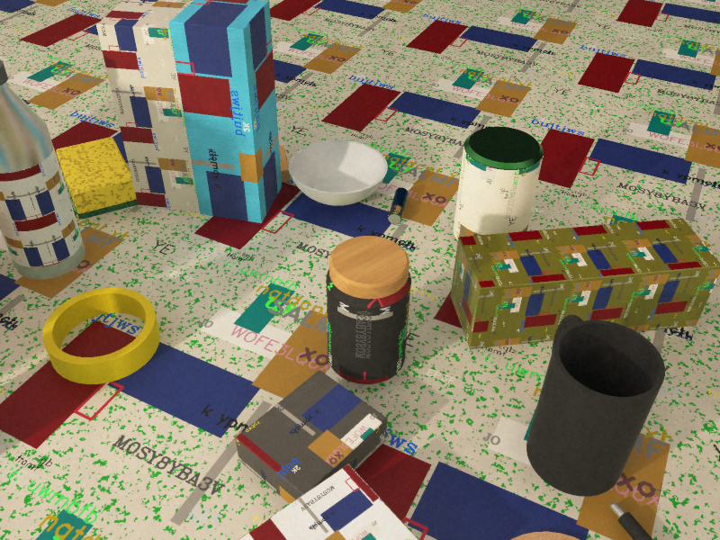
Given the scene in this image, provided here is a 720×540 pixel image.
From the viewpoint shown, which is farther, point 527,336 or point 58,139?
point 58,139

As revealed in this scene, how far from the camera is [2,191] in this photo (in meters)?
0.60

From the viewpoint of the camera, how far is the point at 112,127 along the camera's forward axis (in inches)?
35.07

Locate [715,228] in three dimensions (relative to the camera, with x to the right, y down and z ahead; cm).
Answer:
(37.9, -4.5, 74.9)

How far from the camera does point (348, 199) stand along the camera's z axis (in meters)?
0.74

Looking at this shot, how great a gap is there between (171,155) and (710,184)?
603 millimetres

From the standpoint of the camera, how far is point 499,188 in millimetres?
649

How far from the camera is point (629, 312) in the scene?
610mm

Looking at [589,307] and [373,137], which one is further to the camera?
[373,137]

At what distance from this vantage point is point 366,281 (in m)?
0.51

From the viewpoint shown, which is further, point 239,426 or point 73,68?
point 73,68

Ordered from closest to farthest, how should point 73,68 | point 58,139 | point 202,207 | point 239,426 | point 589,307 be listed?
point 239,426
point 589,307
point 202,207
point 58,139
point 73,68

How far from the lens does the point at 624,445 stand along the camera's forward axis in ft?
1.54

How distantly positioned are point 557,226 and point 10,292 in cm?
54.7

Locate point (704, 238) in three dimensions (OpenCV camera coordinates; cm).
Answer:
(36.0, -3.3, 73.6)

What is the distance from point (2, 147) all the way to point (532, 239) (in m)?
0.45

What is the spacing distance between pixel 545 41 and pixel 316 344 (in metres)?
0.74

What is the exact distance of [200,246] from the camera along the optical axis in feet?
2.34

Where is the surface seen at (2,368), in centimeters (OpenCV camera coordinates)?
(-29.8, 8.2, 58.6)

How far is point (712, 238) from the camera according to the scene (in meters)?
0.74

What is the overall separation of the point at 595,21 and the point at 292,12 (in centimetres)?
51.0

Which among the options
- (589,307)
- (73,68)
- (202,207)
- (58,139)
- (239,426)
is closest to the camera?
(239,426)

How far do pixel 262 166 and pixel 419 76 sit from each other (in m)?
0.39
